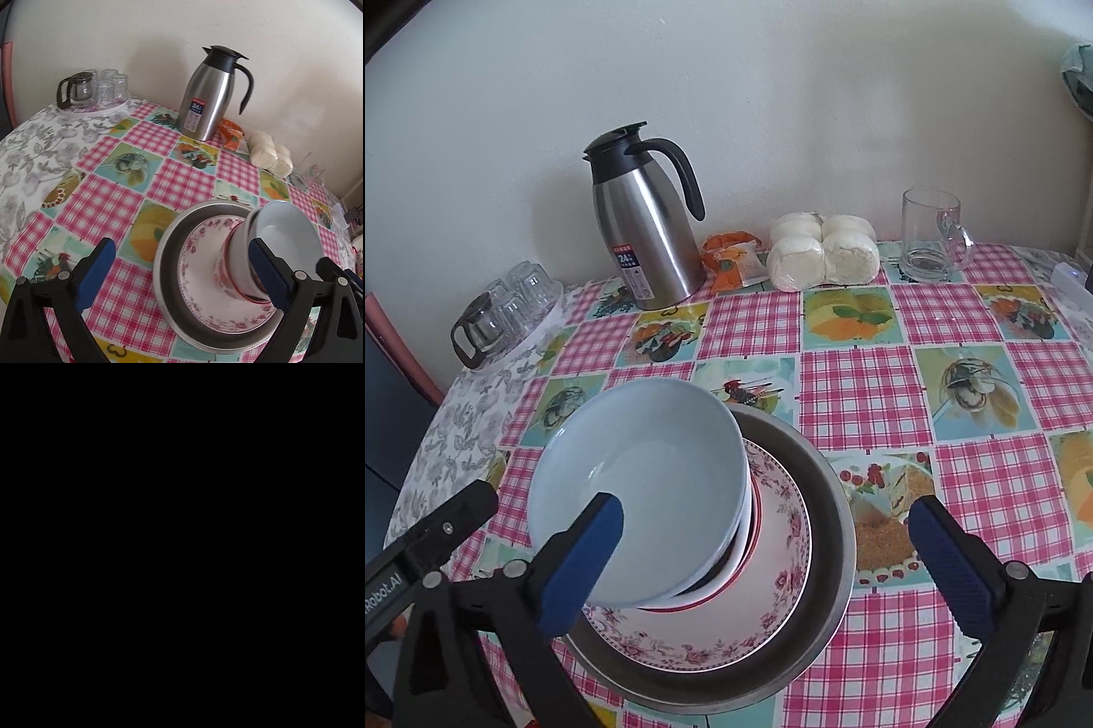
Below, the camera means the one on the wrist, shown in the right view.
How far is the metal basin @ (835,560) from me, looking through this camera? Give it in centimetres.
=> 17.2 centimetres or so.
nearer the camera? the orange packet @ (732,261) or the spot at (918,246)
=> The nearer one is the spot at (918,246).
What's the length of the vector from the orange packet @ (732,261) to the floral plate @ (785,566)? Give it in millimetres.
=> 392 millimetres
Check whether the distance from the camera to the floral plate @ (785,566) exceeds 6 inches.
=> Yes
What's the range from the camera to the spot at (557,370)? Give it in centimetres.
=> I'd estimate 48.0 centimetres.
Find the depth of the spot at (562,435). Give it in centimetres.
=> Depth: 16.9 centimetres.
